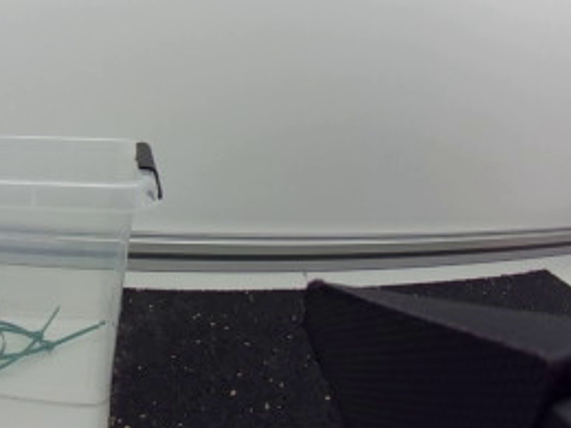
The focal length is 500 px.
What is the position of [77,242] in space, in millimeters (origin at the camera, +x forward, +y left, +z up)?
(282, 124, -19)

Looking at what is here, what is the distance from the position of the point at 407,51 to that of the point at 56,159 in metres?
0.489

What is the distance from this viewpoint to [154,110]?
0.584 metres

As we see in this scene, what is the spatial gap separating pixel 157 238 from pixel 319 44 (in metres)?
0.323

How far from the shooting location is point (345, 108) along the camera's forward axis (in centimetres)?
65.8

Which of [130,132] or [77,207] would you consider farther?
[130,132]

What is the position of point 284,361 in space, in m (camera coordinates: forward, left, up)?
(0.415, -0.004, -0.125)

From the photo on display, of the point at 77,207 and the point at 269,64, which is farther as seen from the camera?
the point at 269,64

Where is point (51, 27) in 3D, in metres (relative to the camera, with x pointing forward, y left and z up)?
(0.515, 0.272, 0.223)

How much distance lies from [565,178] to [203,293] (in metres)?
0.705

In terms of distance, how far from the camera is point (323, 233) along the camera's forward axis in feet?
2.282

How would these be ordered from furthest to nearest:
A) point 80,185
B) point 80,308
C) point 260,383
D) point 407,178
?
point 407,178 > point 260,383 > point 80,308 > point 80,185

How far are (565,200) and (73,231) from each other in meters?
0.876

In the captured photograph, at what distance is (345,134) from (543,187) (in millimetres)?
421

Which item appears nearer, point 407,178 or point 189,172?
point 189,172

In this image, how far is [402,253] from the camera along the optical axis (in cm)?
70.1

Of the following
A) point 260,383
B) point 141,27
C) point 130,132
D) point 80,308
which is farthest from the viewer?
point 130,132

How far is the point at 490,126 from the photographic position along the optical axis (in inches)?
29.17

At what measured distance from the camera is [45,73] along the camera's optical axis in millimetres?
529

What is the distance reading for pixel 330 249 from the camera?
66.1 cm

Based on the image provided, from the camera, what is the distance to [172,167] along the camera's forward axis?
0.612 metres

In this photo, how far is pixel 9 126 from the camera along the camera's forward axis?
53.5 cm

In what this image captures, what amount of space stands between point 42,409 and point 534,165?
2.646ft
